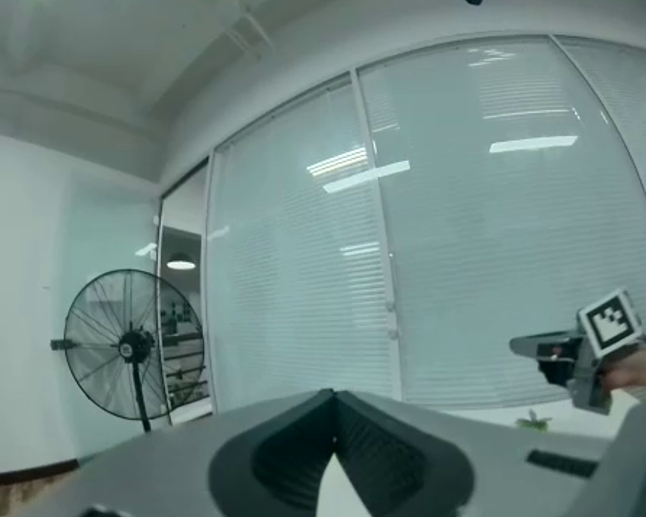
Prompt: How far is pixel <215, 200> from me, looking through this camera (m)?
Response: 1.374 meters

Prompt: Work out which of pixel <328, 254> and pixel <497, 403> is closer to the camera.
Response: pixel <497, 403>

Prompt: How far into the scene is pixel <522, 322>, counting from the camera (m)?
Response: 0.511 meters

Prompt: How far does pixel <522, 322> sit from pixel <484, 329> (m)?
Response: 0.128 meters

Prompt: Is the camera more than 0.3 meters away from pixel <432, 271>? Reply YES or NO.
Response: YES

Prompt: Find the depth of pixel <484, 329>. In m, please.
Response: 0.567 meters

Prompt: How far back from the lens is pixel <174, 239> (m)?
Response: 2.079 meters

